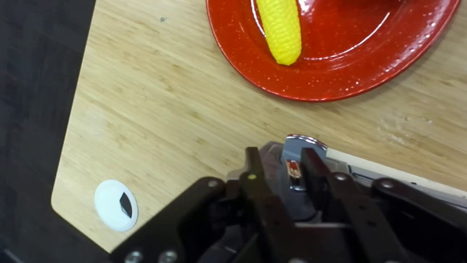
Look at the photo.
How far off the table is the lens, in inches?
13.0 inches
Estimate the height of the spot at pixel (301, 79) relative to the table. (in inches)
0.7 inches
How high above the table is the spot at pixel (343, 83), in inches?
0.7 inches
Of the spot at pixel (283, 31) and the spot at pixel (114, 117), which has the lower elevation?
the spot at pixel (114, 117)
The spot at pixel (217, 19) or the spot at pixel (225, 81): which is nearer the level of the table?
the spot at pixel (225, 81)
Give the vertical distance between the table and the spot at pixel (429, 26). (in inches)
0.8 inches
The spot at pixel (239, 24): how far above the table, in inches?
0.6 inches
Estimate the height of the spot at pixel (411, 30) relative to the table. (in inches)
0.6 inches
